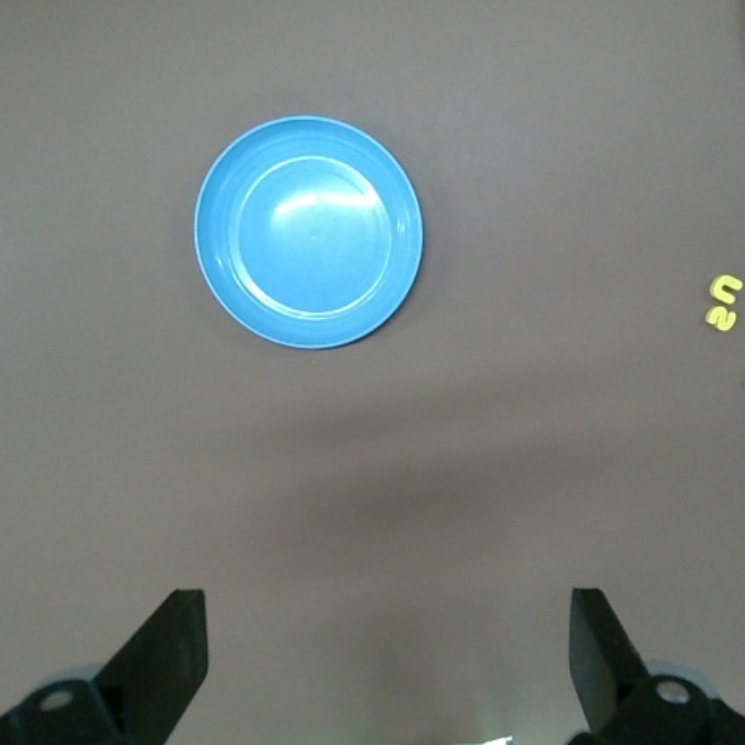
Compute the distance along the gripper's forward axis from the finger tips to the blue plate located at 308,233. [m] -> 0.400 metres in the pointing direction.
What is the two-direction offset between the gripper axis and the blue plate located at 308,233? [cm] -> To line the gripper up with the blue plate located at 308,233 in its own frame, it should move 9.8 centimetres left and 14.8 centimetres up.
